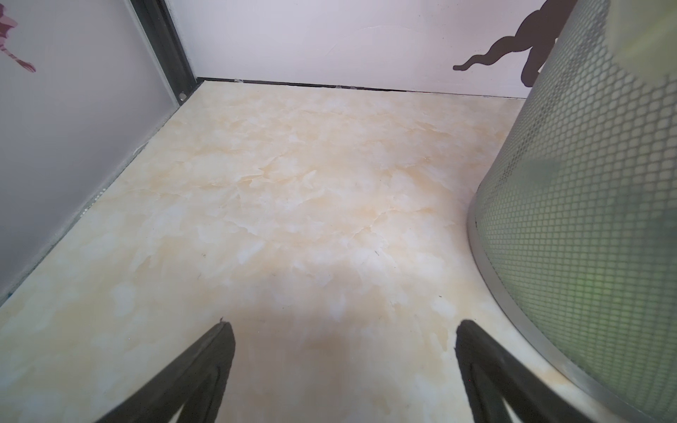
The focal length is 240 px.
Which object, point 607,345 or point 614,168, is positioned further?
point 607,345

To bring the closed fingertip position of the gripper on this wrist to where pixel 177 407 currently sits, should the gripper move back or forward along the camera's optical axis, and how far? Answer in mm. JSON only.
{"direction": "back", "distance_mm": 29}

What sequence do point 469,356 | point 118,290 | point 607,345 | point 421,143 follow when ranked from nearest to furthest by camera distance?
point 469,356 < point 607,345 < point 118,290 < point 421,143

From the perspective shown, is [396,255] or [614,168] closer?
[614,168]

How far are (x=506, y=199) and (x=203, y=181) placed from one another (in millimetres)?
265

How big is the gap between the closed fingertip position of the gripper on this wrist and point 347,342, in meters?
0.071

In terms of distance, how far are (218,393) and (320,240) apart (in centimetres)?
12.6

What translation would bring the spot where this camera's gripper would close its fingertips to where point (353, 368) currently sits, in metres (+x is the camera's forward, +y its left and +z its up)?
(0.053, -0.008, -0.046)

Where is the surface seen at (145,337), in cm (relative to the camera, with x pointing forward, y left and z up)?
(15.1, 12.6, -8.1)

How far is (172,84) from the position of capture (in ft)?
1.269

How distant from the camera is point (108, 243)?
19.0 centimetres

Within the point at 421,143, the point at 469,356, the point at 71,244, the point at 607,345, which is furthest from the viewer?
the point at 421,143

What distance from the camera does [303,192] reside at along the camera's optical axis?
238mm

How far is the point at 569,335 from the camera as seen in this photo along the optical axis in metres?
0.133

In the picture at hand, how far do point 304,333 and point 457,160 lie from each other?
0.798ft

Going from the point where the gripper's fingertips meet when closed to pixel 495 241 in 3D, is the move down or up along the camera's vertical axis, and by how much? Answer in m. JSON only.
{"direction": "up", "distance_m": 0.024}

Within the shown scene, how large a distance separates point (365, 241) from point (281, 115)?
0.697 feet

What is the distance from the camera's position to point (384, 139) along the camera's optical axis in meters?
0.303

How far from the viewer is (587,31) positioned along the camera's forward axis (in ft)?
0.357

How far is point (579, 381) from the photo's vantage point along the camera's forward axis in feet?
0.463

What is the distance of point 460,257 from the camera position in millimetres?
200

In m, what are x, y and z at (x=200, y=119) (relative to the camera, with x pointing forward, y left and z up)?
(0.307, 0.185, 0.100)

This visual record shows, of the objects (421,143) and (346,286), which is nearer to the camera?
(346,286)

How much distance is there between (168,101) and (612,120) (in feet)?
1.661

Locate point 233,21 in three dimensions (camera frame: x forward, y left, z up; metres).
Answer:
(0.353, 0.164, 0.253)

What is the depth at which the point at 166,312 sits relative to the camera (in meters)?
0.161

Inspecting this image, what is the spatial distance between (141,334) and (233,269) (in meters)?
0.063
